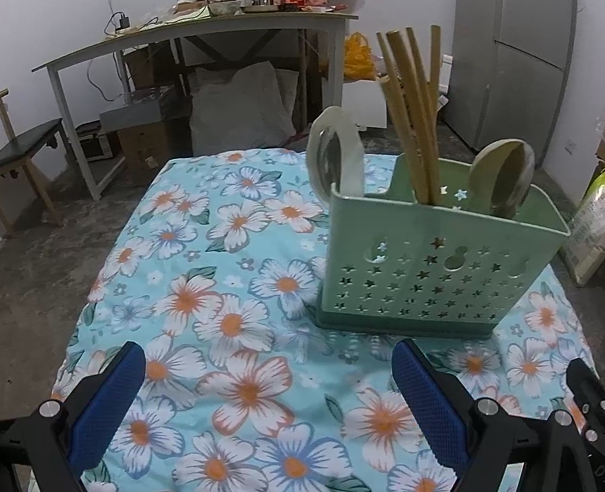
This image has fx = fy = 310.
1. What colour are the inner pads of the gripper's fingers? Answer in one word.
Blue
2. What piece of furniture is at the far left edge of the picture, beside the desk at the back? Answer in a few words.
A chair
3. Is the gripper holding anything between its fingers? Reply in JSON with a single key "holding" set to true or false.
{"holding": false}
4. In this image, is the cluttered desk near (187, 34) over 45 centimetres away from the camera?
Yes.
